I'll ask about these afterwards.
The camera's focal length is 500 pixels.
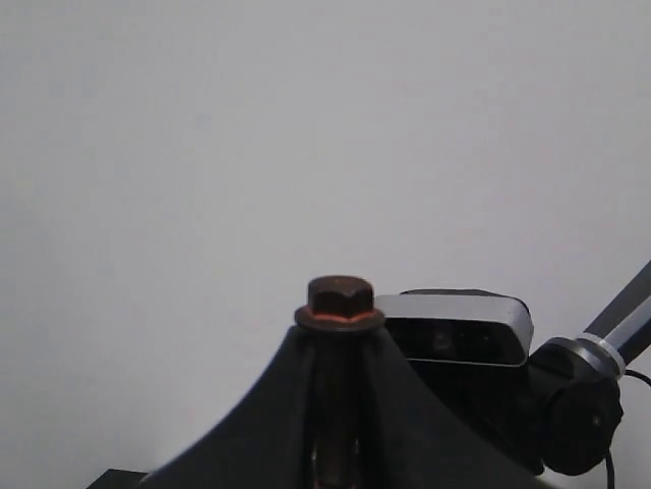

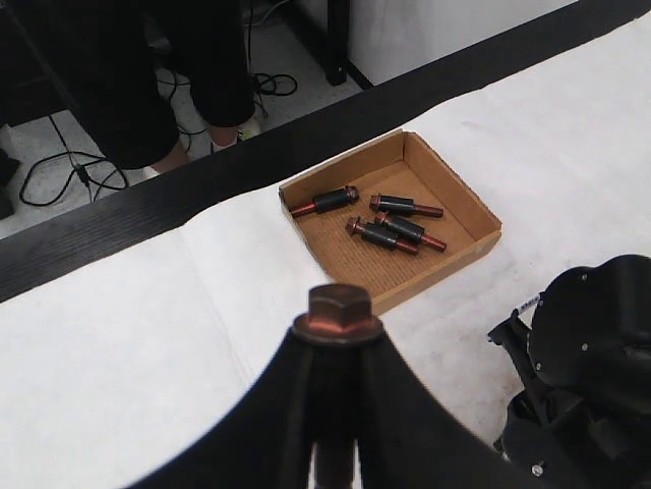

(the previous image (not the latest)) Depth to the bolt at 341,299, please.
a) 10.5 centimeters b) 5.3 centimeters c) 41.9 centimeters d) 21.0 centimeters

a

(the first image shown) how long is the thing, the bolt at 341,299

1.4 centimeters

